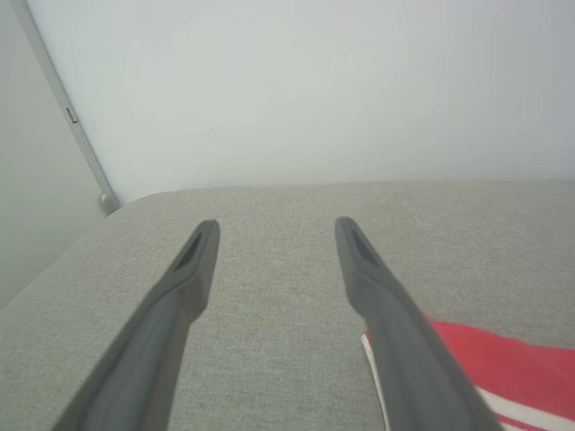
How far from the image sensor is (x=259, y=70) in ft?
1.87

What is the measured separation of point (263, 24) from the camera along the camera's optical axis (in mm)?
523

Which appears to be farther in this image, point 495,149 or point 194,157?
point 194,157

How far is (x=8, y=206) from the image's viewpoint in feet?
1.89

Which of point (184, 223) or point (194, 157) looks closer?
point (184, 223)

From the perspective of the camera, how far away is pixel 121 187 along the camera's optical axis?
2.697ft

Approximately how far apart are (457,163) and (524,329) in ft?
1.52

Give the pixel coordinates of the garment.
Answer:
[538, 371]

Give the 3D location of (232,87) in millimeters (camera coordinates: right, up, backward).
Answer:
(-114, 268, -599)

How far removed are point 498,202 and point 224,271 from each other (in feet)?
1.09

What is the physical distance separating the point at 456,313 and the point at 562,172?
555 millimetres

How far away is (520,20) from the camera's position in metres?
0.44

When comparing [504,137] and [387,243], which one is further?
[504,137]

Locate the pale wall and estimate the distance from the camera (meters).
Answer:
(329, 90), 0.563 meters

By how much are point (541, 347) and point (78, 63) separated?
0.89m

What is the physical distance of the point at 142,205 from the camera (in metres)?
0.48

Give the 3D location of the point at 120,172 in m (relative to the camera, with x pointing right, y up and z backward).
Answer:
(-0.453, 0.117, -0.792)

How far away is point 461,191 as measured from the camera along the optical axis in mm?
382

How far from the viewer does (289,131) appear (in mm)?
629
